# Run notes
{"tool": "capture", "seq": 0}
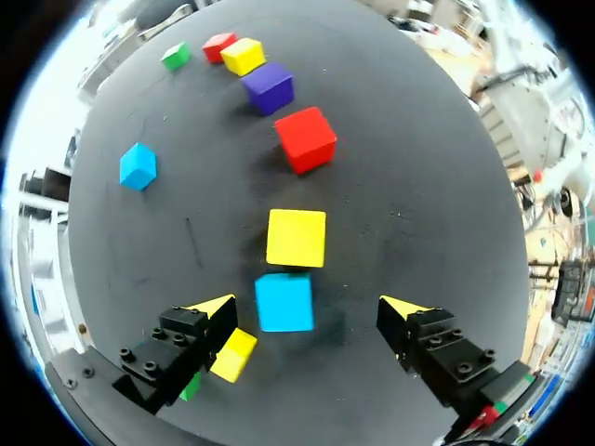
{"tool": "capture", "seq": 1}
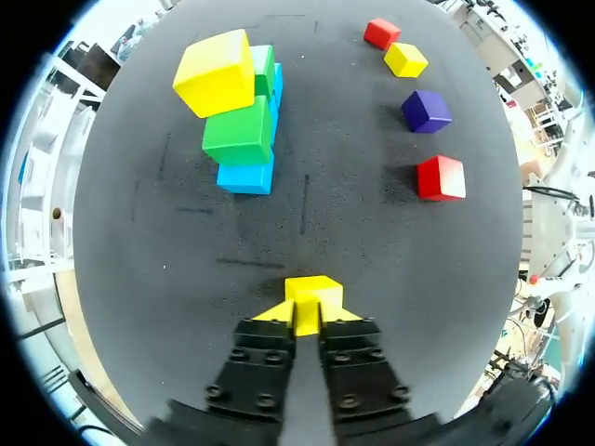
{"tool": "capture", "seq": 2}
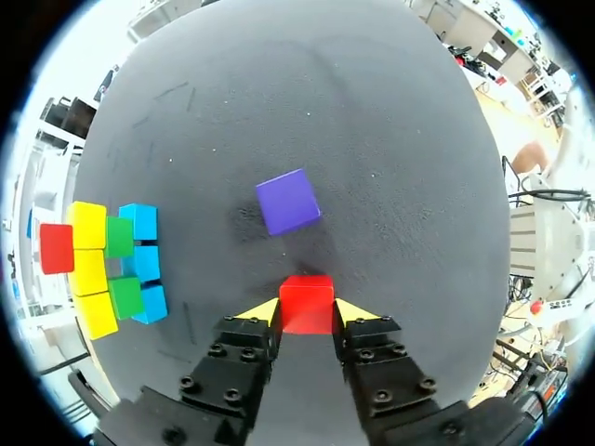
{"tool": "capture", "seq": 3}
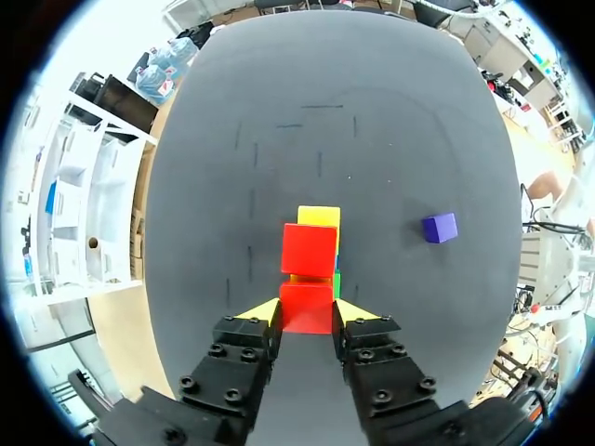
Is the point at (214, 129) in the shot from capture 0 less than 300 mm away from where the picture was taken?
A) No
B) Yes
B
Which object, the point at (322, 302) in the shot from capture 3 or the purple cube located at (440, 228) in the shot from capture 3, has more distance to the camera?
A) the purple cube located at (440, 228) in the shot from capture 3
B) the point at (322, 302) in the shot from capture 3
A
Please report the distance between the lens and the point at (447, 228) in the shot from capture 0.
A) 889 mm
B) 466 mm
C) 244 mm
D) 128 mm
D
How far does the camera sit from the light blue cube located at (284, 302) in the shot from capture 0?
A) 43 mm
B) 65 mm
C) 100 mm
C
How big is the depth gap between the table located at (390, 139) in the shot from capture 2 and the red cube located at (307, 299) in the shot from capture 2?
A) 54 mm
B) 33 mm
B
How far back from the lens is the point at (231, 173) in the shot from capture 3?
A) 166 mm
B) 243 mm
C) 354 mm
B
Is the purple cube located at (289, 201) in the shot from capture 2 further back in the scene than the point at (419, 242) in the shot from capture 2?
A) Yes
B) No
B
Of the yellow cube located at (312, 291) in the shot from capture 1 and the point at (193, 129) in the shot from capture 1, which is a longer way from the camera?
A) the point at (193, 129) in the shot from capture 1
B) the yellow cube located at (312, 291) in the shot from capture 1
A
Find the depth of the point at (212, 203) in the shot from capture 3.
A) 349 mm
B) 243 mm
B
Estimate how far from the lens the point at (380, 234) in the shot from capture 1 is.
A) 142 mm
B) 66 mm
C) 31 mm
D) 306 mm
A
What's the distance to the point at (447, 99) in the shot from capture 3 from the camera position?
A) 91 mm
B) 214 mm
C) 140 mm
B
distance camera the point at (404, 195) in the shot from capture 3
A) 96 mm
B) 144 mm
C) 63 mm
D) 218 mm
D
